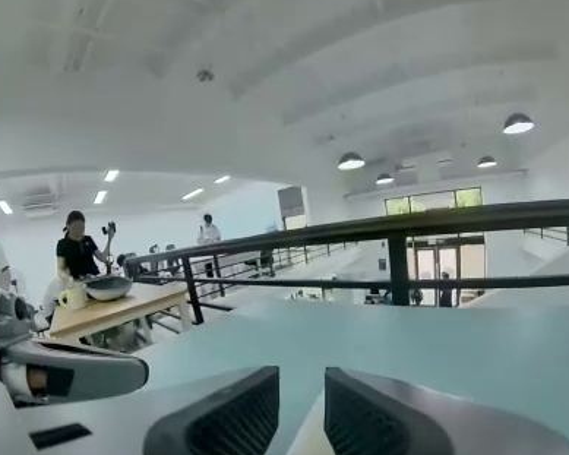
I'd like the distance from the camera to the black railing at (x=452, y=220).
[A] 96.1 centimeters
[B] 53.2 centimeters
B
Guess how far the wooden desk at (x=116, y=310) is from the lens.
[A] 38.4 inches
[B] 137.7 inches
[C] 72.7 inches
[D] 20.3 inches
A
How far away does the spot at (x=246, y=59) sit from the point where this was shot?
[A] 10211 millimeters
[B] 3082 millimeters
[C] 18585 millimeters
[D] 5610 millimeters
B
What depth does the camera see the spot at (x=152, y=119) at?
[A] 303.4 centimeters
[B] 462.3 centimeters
A
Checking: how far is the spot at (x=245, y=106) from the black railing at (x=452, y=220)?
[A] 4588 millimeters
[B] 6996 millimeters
A
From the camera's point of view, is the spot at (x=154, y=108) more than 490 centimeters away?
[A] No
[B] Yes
A
